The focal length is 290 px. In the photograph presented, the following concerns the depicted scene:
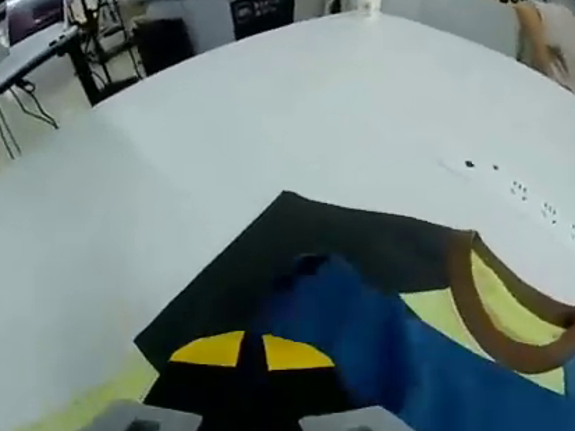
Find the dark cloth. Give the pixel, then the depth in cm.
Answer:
(340, 235), 19.9 cm

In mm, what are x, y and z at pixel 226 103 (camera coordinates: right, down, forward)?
(-73, -138, 338)

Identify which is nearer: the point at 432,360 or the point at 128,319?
the point at 432,360

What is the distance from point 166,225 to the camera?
0.703 feet

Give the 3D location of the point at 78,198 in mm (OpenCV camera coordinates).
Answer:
(-207, -15, 240)

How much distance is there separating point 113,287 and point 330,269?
15.0cm

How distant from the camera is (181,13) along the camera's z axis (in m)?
1.829

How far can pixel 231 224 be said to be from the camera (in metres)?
0.214

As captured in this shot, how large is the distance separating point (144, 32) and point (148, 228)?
2.615m

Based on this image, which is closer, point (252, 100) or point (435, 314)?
point (435, 314)

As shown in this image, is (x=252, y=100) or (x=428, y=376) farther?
(x=252, y=100)

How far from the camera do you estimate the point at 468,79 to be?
38.9 cm

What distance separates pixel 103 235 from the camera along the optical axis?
20.9 centimetres

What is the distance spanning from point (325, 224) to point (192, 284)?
0.319 feet

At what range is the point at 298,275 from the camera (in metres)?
0.178

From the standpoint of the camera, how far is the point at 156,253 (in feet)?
0.649

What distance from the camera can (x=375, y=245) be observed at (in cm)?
19.2

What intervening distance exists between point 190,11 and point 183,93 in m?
2.048
